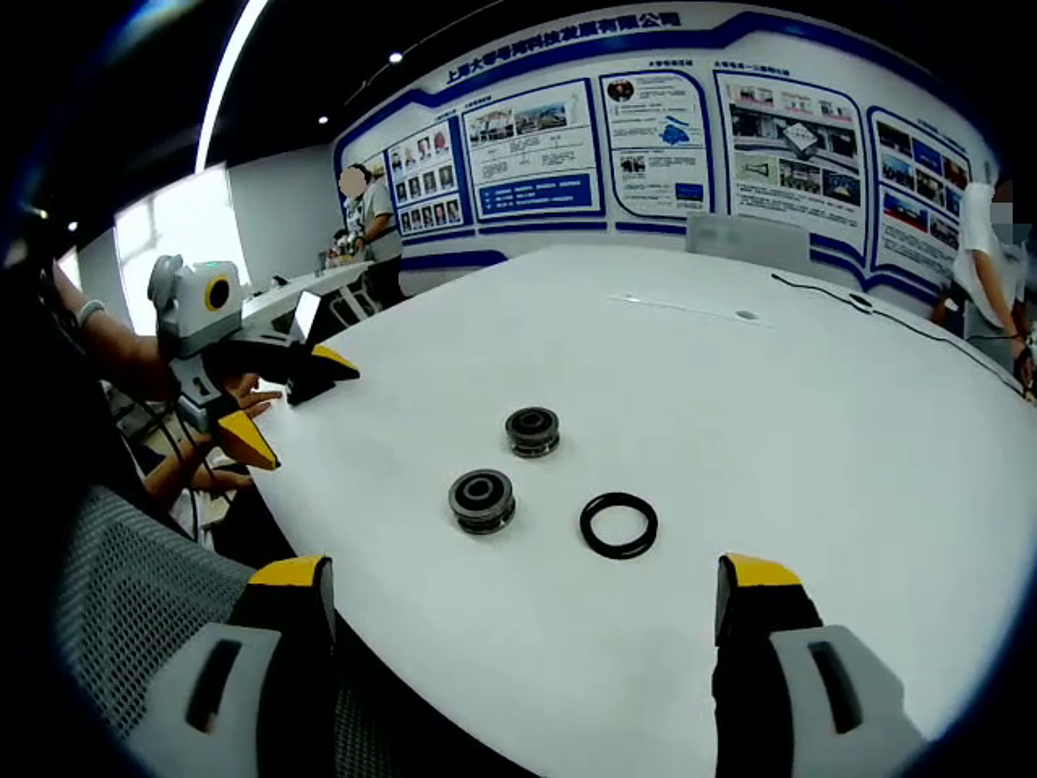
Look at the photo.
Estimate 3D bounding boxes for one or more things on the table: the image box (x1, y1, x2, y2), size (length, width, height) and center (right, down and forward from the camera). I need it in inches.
1. dark metal pulley wheel: [449, 470, 515, 535], [1.5, 1.4, 0.8], [-0.9, 2.9, 8.3] in

